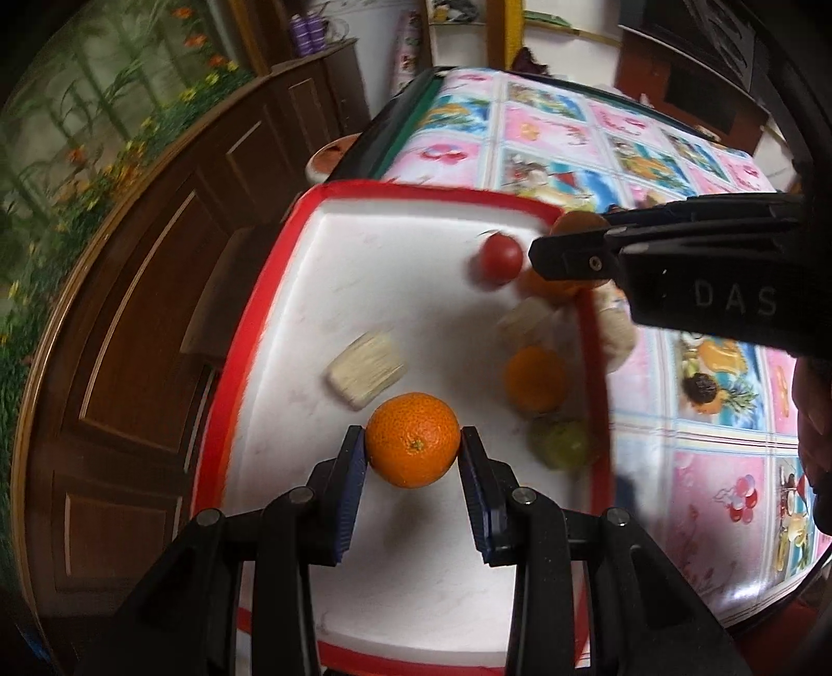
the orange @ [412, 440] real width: 3.3 cm.
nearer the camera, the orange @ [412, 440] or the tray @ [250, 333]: The orange.
